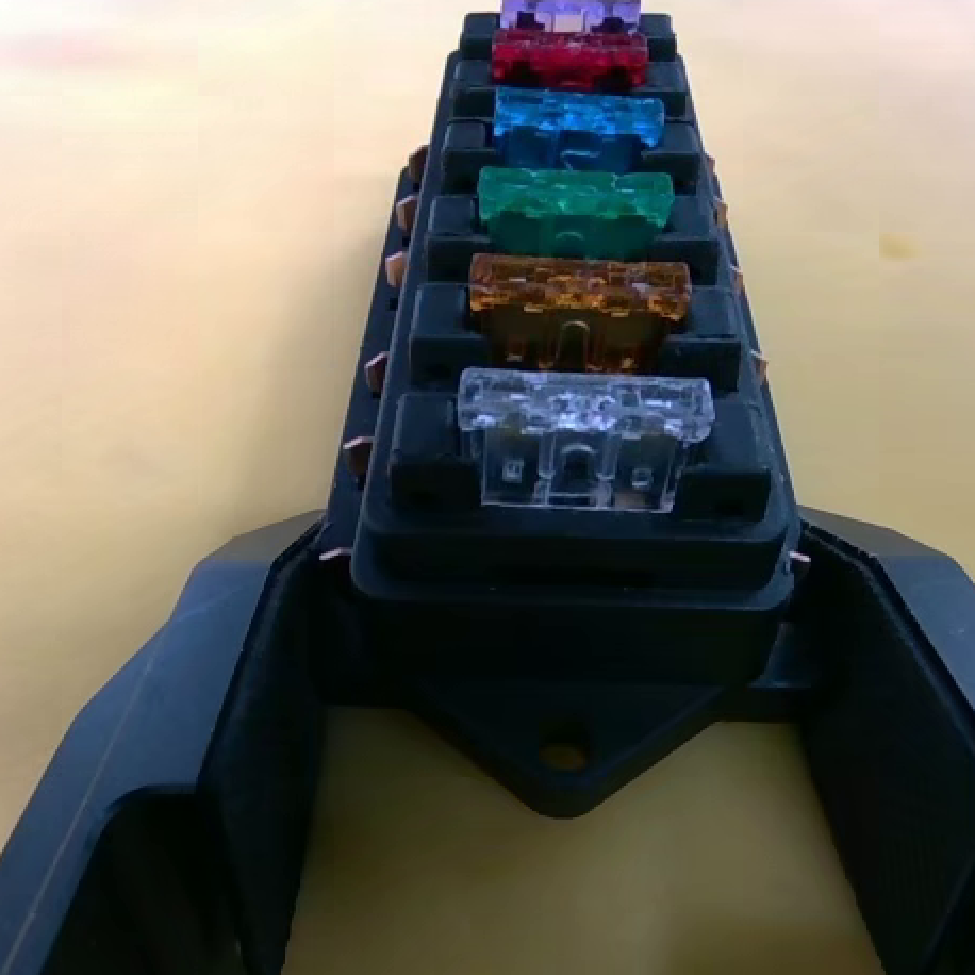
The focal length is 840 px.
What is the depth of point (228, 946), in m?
0.065
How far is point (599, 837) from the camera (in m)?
0.085
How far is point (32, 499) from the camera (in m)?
0.110
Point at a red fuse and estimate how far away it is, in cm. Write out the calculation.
Position in the image: (605, 64)
Edges: (492, 59), (645, 63)
Size in pixels = sqrt((645 - 492)^2 + (63 - 59)^2) = 153 px
True size: about 2.4 cm
Distance = focal length * true size / size in pixels = 840 * 2.4 / 153 = 13.2 cm
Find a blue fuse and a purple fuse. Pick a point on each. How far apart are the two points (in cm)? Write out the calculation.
Blue fuse: at (543, 128), depth: about 11.5 cm
Purple fuse: at (535, 7), depth: about 13.8 cm
Offset across the image: about 3.0 cm
Depth offset = 13.8 - 11.5 = 2.3 cm
Total distance = sqrt(offset across the image^2 + depth offset^2) = sqrt(3.0^2 + 2.3^2) = 3.8 cm
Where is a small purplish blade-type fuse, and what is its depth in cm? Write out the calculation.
Position in the image: (552, 437)
Edges: (462, 435), (694, 447)
Size in pixels = sqrt((694 - 462)^2 + (447 - 435)^2) = 232 px
True size: about 2.1 cm
Distance = focal length * true size / size in pixels = 840 * 2.1 / 232 = 7.6 cm
